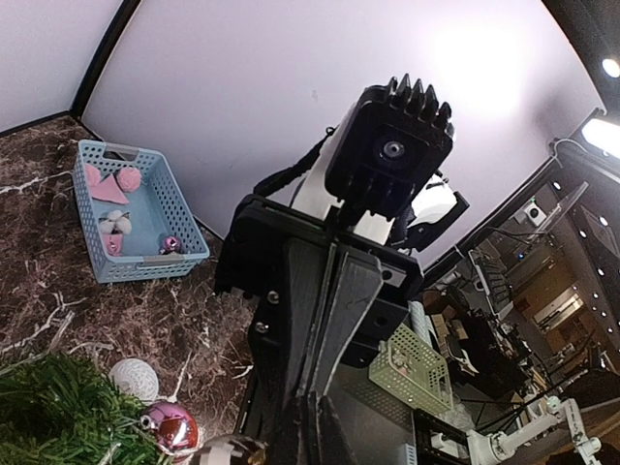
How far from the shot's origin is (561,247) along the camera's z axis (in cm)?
392.9

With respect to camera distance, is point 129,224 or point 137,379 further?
point 129,224

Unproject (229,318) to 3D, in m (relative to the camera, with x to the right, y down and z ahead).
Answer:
(-0.144, 0.166, 0.632)

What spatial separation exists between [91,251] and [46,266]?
3.36 inches

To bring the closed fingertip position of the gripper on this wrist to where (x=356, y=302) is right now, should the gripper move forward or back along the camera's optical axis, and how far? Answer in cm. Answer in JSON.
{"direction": "forward", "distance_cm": 3.9}

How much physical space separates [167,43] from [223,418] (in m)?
0.785

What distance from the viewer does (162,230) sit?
65.8 cm

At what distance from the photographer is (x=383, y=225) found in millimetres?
167

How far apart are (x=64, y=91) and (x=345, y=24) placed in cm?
68.6

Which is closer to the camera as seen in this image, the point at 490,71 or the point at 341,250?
the point at 341,250

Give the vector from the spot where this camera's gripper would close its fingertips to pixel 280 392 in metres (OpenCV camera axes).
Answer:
(-0.010, -0.001, 0.010)

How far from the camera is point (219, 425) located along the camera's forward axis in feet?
1.483

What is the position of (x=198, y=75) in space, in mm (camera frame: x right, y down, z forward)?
(-238, -363, 677)

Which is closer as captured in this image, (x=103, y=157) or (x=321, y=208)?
(x=321, y=208)

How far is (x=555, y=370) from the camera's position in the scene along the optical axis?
3.363 meters

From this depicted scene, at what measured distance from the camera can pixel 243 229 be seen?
0.149 meters

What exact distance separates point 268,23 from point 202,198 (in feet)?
1.478

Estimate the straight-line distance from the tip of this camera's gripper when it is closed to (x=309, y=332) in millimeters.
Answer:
31

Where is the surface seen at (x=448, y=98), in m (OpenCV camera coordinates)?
(0.317, -0.294, 0.634)

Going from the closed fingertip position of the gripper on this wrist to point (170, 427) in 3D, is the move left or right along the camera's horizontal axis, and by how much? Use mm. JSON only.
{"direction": "left", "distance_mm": 93}

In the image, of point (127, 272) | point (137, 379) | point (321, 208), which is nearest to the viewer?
point (321, 208)

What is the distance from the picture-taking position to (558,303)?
373.5 centimetres

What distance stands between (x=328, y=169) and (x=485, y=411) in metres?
3.755

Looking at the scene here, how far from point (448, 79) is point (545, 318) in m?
4.806

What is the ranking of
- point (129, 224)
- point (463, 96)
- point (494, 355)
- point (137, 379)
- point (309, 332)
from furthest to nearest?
point (494, 355) → point (463, 96) → point (129, 224) → point (137, 379) → point (309, 332)

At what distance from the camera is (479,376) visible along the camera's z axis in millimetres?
2999

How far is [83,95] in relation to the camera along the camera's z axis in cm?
69.5
